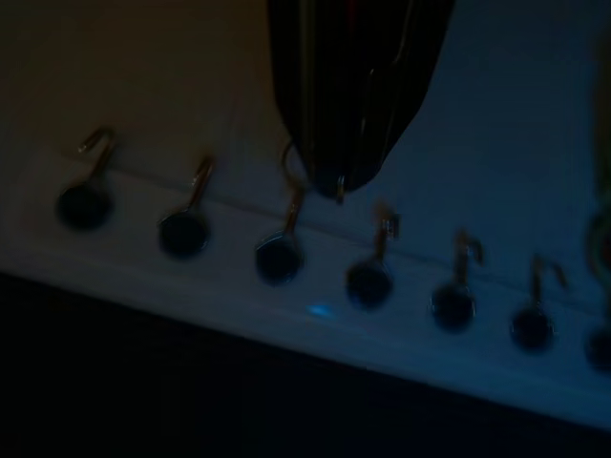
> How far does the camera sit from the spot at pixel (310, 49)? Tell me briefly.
The camera is separated from the spot at pixel (310, 49) by 6.3 cm.
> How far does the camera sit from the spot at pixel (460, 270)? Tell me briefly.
The camera is separated from the spot at pixel (460, 270) by 14.7 cm.
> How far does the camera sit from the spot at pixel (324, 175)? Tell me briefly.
The camera is separated from the spot at pixel (324, 175) by 8.5 cm.
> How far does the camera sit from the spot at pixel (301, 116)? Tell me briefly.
The camera is separated from the spot at pixel (301, 116) by 7.3 cm.
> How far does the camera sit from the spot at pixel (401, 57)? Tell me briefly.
The camera is separated from the spot at pixel (401, 57) by 6.3 cm.
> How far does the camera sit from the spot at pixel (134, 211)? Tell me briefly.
The camera is separated from the spot at pixel (134, 211) by 12.9 cm.
